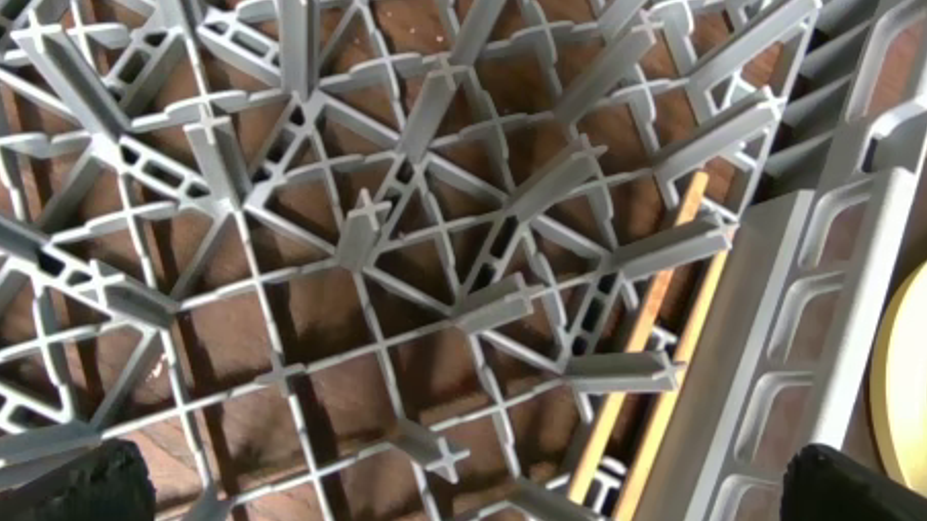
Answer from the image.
| the chopsticks located at (647, 310) left-right relation to gripper | Right. |
| fingers to the chopsticks located at (647, 310) forward along the gripper's axis | 17.7 cm. |
